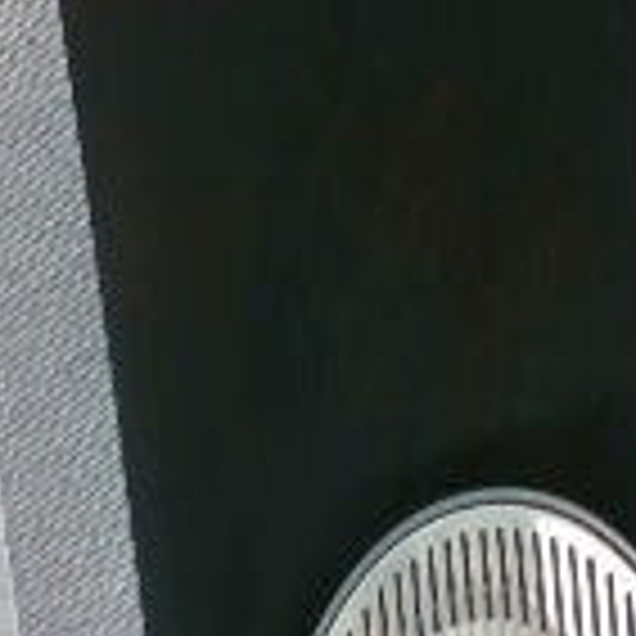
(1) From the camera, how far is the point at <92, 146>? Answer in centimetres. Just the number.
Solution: 37.9
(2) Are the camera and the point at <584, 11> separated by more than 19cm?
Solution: yes
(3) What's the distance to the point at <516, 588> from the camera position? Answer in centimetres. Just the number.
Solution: 35.9
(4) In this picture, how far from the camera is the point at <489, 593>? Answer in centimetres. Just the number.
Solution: 36.0
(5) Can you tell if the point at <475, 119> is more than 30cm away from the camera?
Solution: yes
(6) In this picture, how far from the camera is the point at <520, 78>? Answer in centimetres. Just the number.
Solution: 37.8
